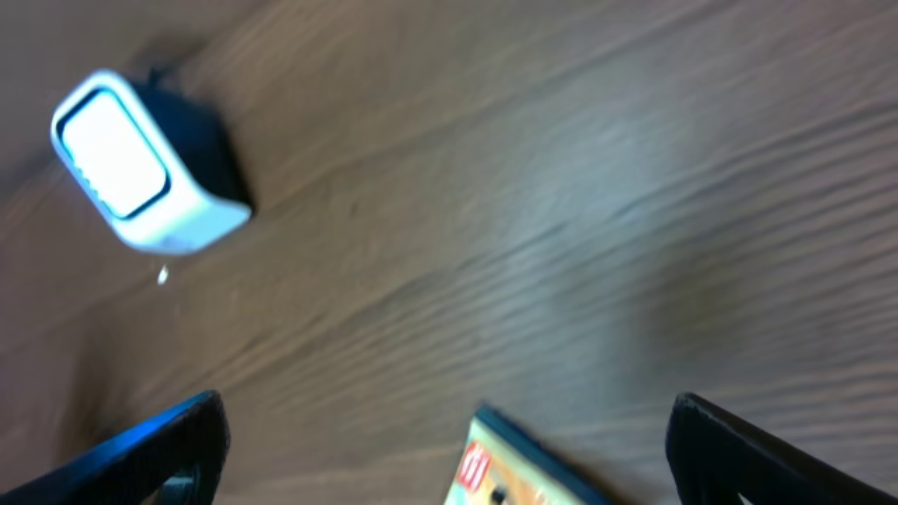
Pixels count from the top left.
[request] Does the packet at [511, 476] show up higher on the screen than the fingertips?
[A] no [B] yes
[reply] [A]
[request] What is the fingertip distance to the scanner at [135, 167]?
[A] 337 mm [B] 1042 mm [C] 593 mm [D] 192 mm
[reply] [A]
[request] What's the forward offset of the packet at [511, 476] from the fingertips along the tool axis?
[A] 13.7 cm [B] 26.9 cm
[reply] [A]
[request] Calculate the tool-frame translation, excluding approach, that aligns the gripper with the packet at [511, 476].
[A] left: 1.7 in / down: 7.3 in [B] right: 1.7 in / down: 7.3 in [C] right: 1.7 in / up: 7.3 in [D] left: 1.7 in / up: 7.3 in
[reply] [B]
